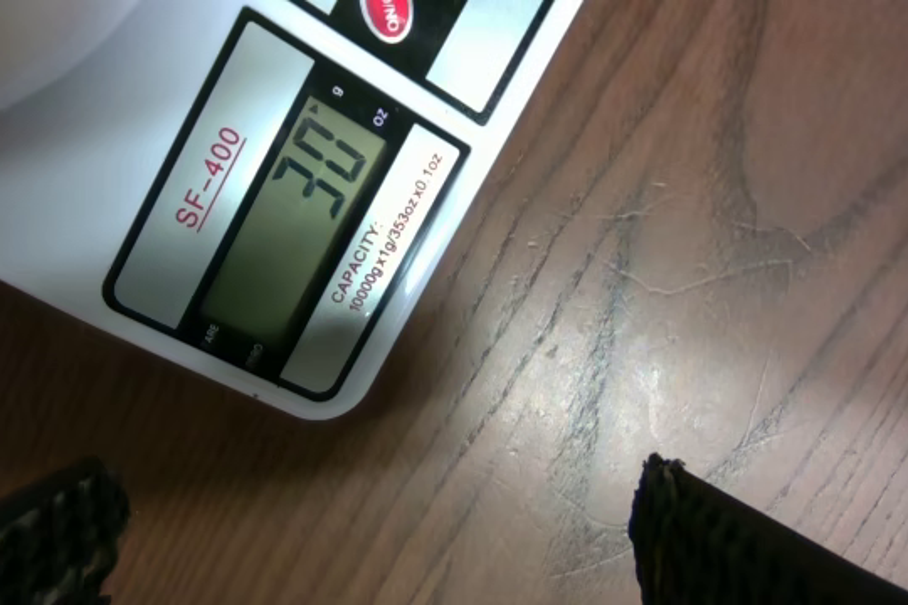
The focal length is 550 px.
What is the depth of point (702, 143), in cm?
14.5
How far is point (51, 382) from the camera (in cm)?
13.7
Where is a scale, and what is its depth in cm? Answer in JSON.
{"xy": [217, 195], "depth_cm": 11.6}
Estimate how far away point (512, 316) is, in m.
0.15
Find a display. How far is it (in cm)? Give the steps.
Position in the image: (306, 199)
Edge pixels: (242, 332), (348, 120)
Size in the image = √((348 − 242)² + (332 − 120)²) = 237 px
Actual size ≈ 5.2 cm
Distance = focal length × actual size ÷ size in the image = 550 × 5.2 ÷ 237 = 12.1 cm
